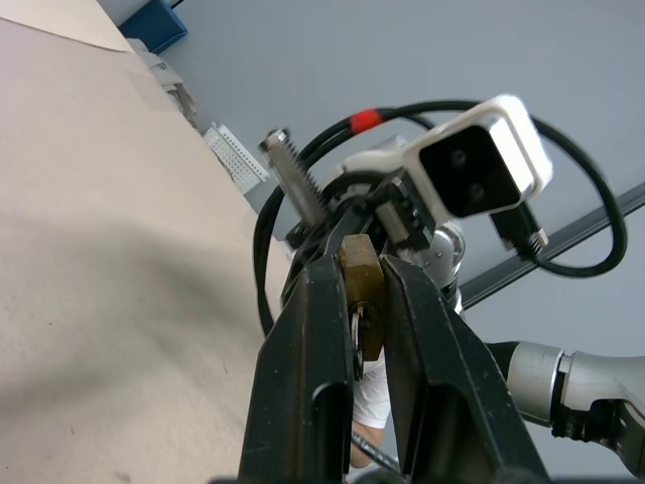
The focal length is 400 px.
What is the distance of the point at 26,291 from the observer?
0.639 ft

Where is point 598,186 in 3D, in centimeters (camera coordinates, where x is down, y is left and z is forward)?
(-2.8, -13.2, 19.1)

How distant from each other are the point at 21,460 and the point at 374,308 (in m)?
0.157

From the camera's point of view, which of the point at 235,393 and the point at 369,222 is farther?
the point at 235,393

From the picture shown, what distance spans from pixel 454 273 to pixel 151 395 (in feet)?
0.740

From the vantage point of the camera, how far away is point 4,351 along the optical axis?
0.168m

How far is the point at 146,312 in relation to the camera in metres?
0.269

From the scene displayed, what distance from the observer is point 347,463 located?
2.59 inches

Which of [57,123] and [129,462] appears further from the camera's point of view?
[57,123]

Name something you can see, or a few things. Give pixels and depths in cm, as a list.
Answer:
- padlock [360, 283]: 9.1 cm

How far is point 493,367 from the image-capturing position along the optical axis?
64 mm

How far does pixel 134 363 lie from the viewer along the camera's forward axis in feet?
0.760

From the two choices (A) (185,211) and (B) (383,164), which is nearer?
(B) (383,164)

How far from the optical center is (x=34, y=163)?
0.255m

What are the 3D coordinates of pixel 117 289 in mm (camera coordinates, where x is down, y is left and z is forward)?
(30, 135, 256)

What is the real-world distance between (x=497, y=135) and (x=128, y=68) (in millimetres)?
538

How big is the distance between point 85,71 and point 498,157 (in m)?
0.428

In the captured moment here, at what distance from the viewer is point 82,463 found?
17.0 cm
